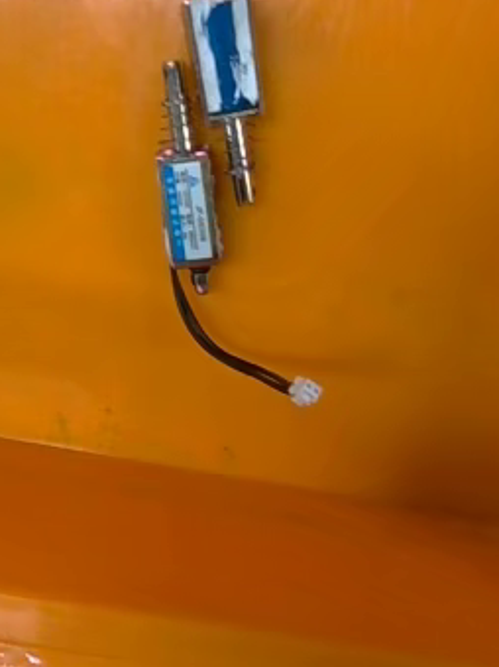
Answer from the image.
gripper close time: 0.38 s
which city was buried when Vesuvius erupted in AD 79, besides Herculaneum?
Pompeii

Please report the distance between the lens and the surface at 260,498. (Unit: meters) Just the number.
0.242

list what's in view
Two small metal devices with spring-wrapped rods, a dark cable with a white connector, and an orange surface.

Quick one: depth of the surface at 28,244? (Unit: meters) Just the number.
0.221

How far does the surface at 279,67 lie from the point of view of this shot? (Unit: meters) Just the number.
0.205

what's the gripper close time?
0.38 s

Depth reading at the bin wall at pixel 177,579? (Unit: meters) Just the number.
0.198

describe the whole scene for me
Two small boxy metal parts with sprung rods lie close together near the top of an orange surface. One has a blue and white label and a dark cable ending in a white plug. The rest of the orange area is mostly empty, with a few faint marks and an edge running across the lower part.

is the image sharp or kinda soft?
Soft, slightly blurry

